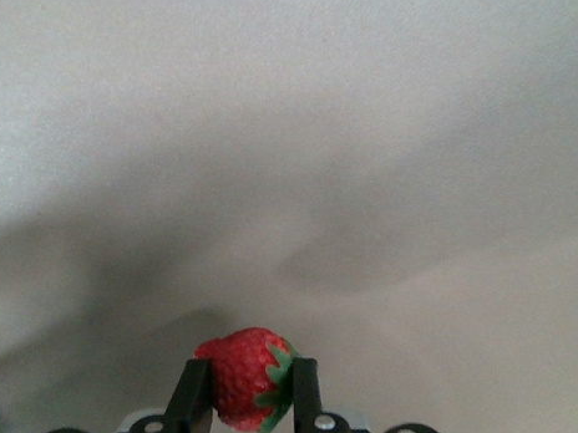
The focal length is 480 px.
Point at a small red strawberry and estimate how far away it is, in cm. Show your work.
Location: (251, 360)
Endpoints: (236, 332), (273, 426)
Size in the image = sqrt((273 - 236)^2 + (426 - 332)^2) = 101 px
True size ≈ 3.2 cm
Distance from the camera = focal length * true size / size in the image = 480 * 3.2 / 101 = 15.2 cm
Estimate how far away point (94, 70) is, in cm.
18.2
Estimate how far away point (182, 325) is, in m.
0.220
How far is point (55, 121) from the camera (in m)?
0.188
